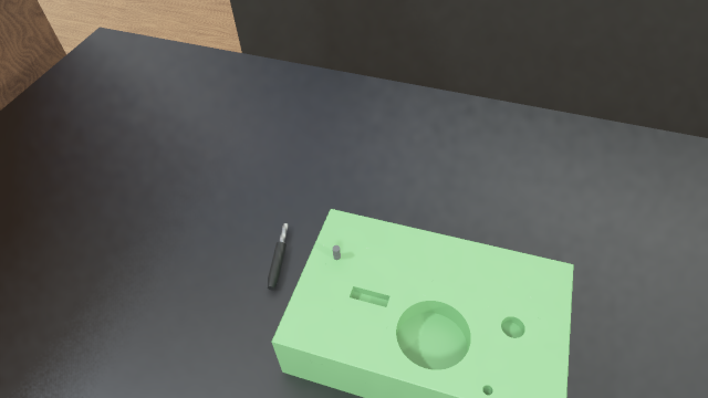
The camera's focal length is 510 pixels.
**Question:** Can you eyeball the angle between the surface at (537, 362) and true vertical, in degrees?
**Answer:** 90

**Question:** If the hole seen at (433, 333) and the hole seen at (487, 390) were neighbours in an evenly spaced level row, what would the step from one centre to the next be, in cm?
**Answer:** 4

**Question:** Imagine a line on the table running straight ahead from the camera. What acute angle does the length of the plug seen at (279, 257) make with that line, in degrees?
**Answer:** 8

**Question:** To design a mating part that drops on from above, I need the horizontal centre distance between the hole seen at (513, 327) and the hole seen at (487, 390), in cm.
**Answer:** 4

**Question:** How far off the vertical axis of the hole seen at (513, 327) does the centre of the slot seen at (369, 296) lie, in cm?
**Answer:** 8

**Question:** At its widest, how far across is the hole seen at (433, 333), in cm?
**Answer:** 4

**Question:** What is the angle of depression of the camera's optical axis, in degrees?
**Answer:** 50

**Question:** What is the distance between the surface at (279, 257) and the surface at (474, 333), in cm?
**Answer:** 14

